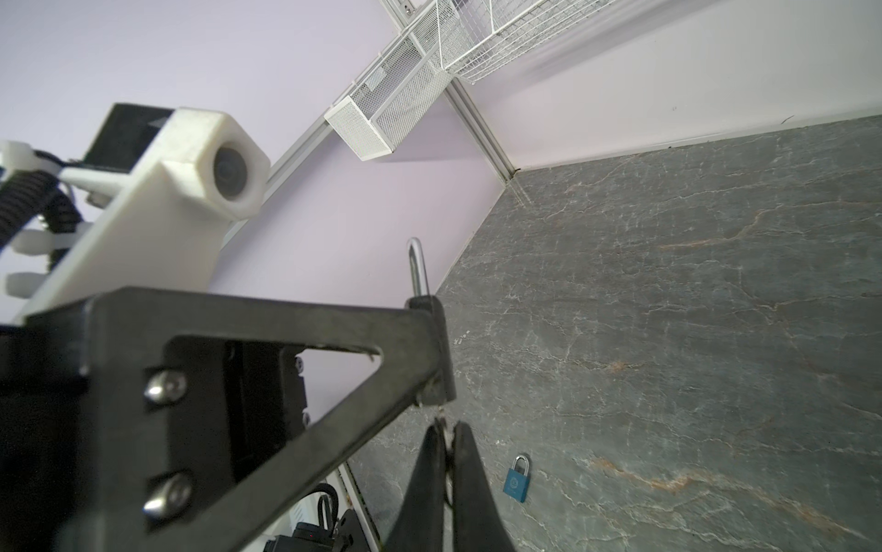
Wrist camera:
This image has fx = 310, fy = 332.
What's the sideways correction so the jaws line up with the blue padlock? Don't use digits.
Right by nine centimetres.

How far does the blue padlock lie from the point of view of this shot? Don't use digits.
Thirty-five centimetres.

